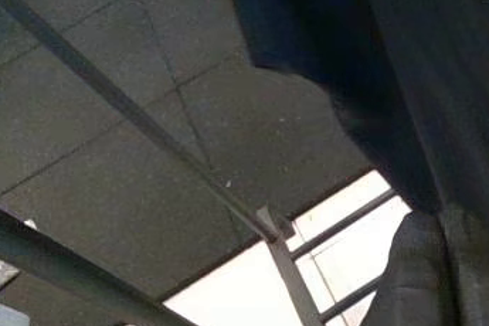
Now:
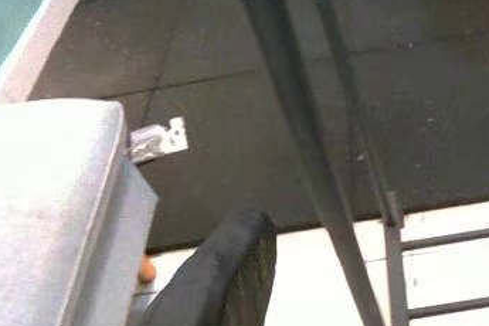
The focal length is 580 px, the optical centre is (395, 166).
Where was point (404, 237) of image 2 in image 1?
[295, 244]
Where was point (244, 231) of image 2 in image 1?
on the gripper
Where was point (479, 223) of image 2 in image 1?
[362, 199]
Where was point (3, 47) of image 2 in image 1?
out of view
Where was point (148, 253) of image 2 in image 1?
out of view
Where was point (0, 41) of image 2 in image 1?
out of view
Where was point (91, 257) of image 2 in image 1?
out of view
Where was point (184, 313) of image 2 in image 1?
on the gripper
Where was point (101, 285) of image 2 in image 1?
out of view
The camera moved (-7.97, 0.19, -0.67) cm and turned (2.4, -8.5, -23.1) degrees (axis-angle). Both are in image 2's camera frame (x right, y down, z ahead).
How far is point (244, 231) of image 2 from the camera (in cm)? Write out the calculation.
In image 1: it moves with the camera, so can't triangulate
Estimated depth ≈ 9.0 cm
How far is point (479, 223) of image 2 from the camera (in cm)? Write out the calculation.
In image 1: (362, 199)
Lens distortion: small
Without the rotation = (362, 199) rotated by (-2.4, 8.5, 23.1) degrees = (431, 224)
Disparity in x = 431 - 479 = -48 px
Pixels from centre = 431 - 395 = 36 px
Depth = (focal length × move right - pixels from centre × move ahead) / disparity = (580 × (-7.97) - 36 × (-0.67)) / (-48) = (-4622.6 - (-24.12)) / (-48) = -4598.48 / (-48) = 95.8 cm
